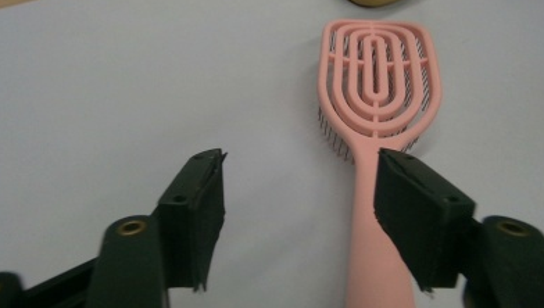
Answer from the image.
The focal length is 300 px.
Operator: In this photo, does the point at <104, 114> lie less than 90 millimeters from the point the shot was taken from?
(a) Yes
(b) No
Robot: (b) No
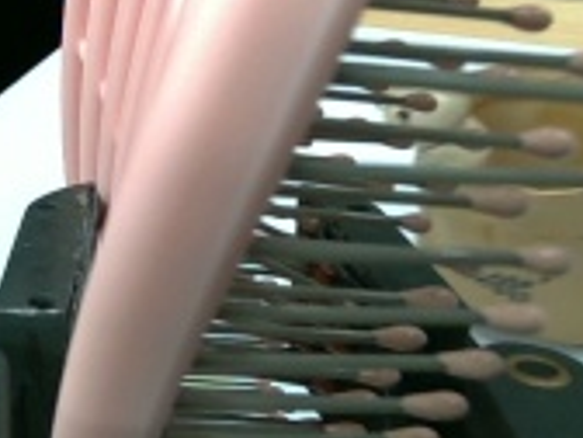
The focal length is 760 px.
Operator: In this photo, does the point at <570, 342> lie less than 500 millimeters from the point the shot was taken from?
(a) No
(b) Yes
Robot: (b) Yes
